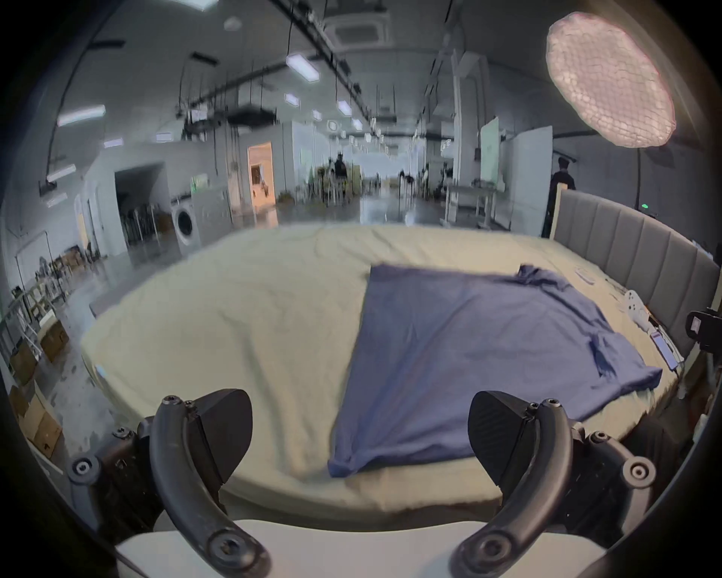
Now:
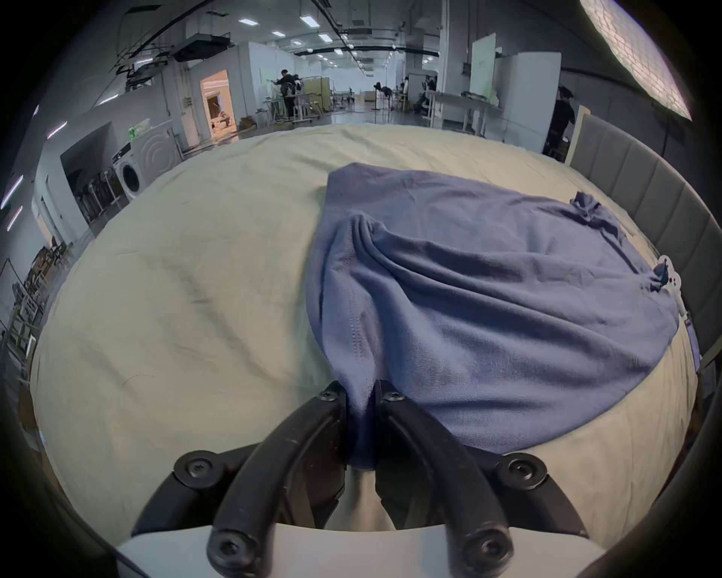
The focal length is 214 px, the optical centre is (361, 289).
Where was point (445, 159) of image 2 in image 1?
[435, 256]
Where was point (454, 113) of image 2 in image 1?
[468, 199]
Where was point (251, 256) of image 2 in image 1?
[341, 296]
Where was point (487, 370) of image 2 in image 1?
[426, 330]
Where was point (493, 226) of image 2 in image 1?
[445, 290]
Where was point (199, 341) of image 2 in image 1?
[325, 319]
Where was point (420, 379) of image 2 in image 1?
[403, 329]
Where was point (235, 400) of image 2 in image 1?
[343, 332]
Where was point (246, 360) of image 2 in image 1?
[346, 323]
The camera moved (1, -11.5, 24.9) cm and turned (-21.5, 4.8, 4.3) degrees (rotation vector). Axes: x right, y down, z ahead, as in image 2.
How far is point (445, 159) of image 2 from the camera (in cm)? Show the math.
In image 1: (435, 256)
Lens distortion: too large to triangulate
Estimated depth ~ 32.9 cm
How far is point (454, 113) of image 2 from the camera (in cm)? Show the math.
In image 1: (468, 199)
Lens distortion: too large to triangulate
Estimated depth ~ 374.5 cm
